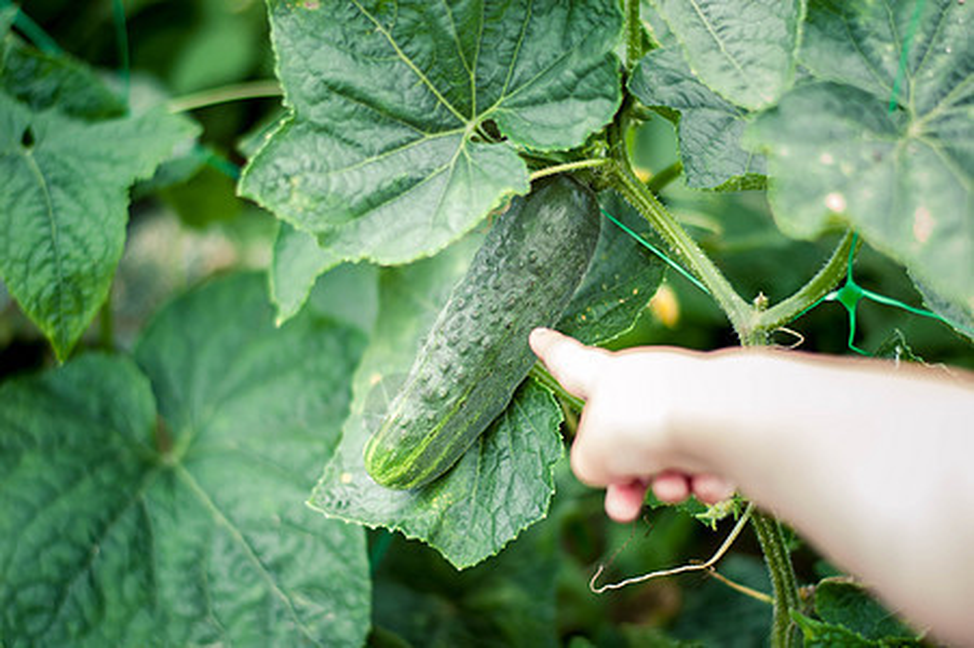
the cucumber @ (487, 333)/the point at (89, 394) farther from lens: point at (89, 394)
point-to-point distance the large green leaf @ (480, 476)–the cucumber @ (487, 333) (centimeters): 5.4
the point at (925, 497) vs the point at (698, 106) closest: point at (925, 497)
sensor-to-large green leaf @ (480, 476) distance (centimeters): 44.0
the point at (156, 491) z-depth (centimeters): 55.6
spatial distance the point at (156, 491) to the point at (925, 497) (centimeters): 35.3
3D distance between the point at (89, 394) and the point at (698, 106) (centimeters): 30.6
